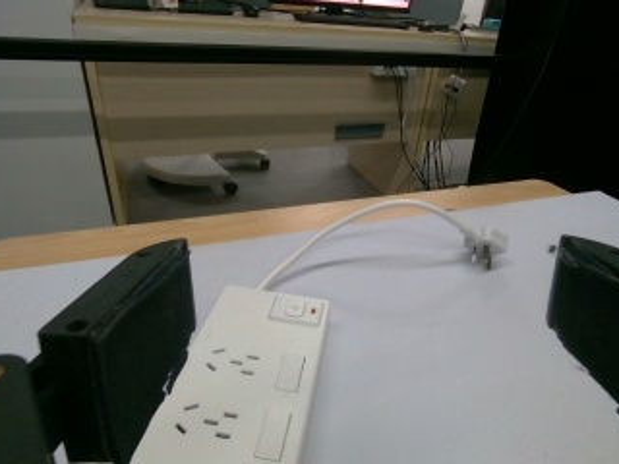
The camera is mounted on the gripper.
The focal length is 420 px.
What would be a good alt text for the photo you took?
A white power strip with its cord and plug lies on a pale tabletop between black gripper fingers, with a desk behind.
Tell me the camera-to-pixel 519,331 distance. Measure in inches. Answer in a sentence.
Pixel 519,331 is at a depth of 13.6 inches.
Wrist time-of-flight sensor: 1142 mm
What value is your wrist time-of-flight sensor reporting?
My wrist time-of-flight sensor reads 1142 mm.
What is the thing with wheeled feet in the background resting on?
The floor
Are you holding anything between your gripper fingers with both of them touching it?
No, they are apart.
